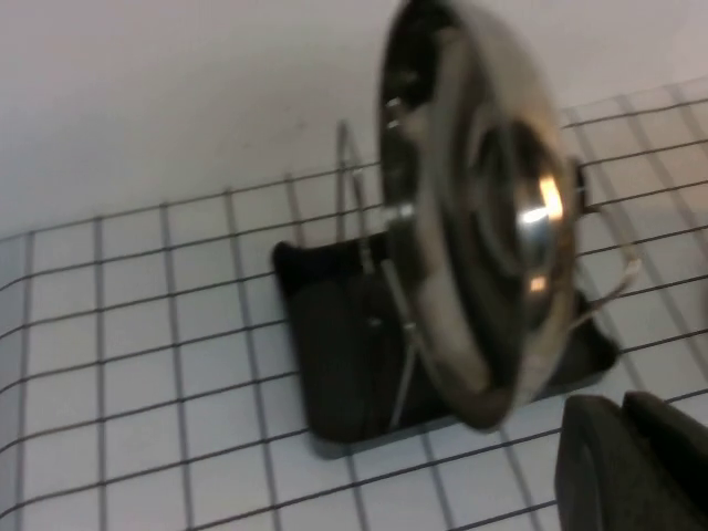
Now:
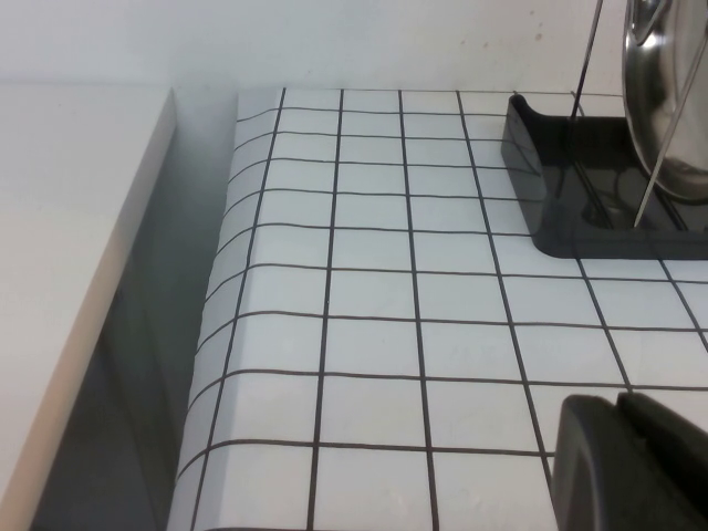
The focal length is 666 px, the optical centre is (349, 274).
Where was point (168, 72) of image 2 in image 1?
out of view
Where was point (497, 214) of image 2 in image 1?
[275, 403]
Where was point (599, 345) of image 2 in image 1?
out of view
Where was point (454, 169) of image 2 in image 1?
[226, 339]
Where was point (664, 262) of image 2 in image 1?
[428, 436]
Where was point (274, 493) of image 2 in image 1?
out of view
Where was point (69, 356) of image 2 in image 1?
out of view
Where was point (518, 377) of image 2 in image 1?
out of view
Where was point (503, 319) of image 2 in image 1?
out of view
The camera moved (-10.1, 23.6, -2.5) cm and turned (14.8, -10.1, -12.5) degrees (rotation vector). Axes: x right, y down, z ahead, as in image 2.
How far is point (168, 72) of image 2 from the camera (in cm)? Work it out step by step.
Match in image 1: out of view, so can't triangulate
Depth ≈ 57.9 cm
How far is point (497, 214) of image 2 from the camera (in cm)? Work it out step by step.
Match in image 1: (275, 403)
Lens distortion: small
Corrected for the turn = (275, 403) rotated by (-14.8, 10.1, 12.5) degrees = (343, 584)
Shift in y = 584 - 214 = 370 px
Pixels from centre = 584 - 274 = 310 px
Depth = (focal length × move down - pixels from centre × move ahead) / shift = (666 × 23.6 - 310 × (-2.5)) / 370 = (15717.6 - (-775)) / 370 = 16492.6 / 370 = 44.6 cm
